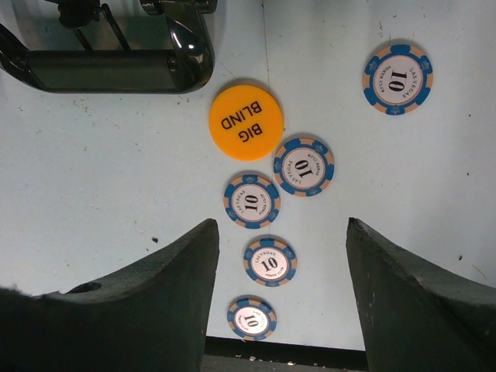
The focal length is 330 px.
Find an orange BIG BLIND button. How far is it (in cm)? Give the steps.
Pixel: (245, 111)
Opposite edges: (246, 85), (246, 160)
Size in the image = 160 - 85 = 75 px
Physical size ~ 4.8 cm
Distance = focal length * physical size / size in the image = 330 * 4.8 / 75 = 21.1 cm
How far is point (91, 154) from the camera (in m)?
0.239
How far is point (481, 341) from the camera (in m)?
0.053
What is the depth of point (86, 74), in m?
0.197
